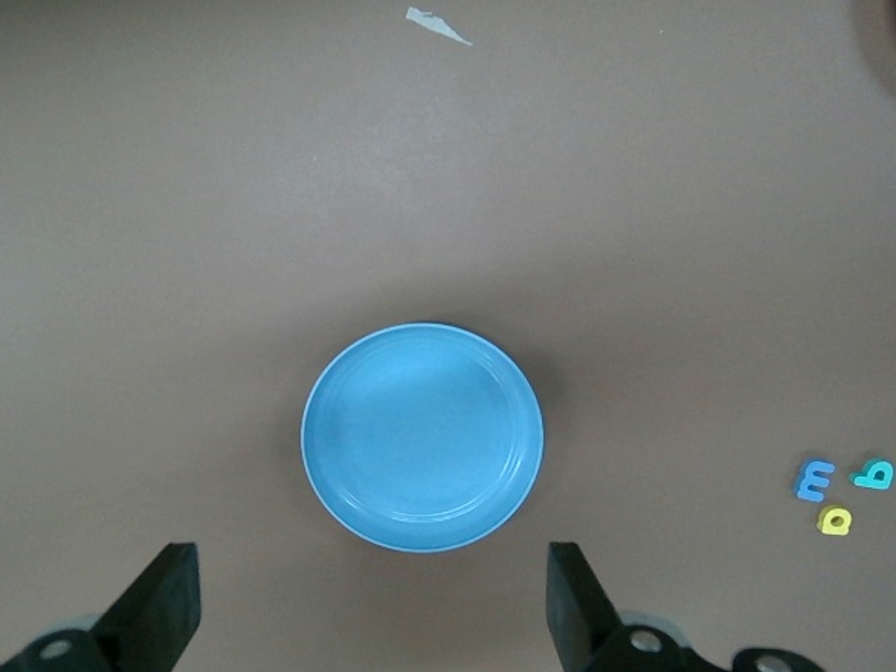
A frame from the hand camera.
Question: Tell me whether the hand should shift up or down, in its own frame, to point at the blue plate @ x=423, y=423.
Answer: The gripper should go down.

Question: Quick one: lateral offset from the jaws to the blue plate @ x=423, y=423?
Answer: I'd say 0.019 metres right.

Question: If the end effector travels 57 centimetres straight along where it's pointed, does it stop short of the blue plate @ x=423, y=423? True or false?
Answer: False

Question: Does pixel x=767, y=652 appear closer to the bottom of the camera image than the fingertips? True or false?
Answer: True.

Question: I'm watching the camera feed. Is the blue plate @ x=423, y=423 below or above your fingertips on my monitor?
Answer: In the image, the blue plate @ x=423, y=423 is above the fingertips.

